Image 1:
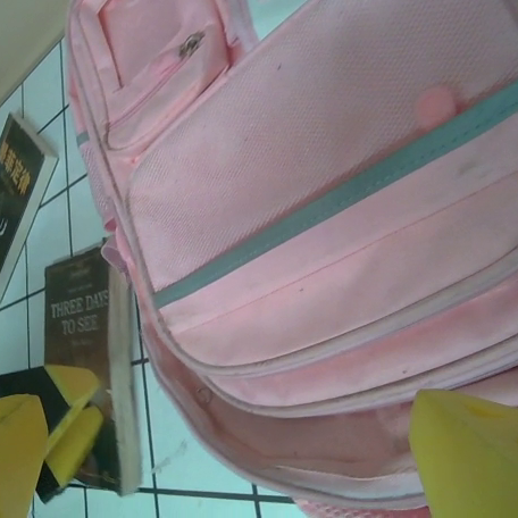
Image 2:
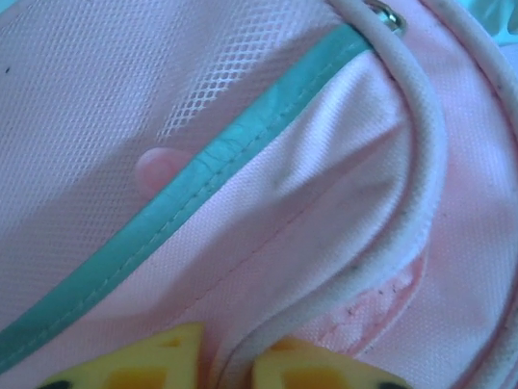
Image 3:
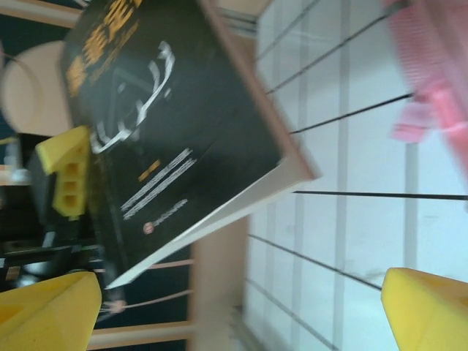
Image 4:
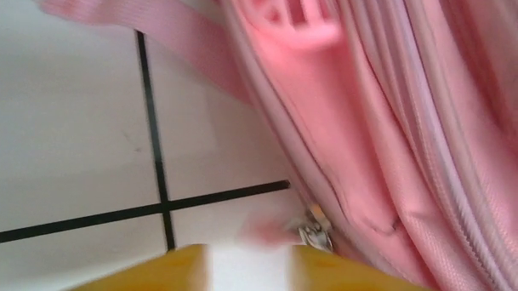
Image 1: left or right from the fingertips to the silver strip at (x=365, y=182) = right
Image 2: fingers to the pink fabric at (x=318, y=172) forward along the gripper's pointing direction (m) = 0.02
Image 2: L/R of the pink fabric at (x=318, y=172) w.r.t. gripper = right
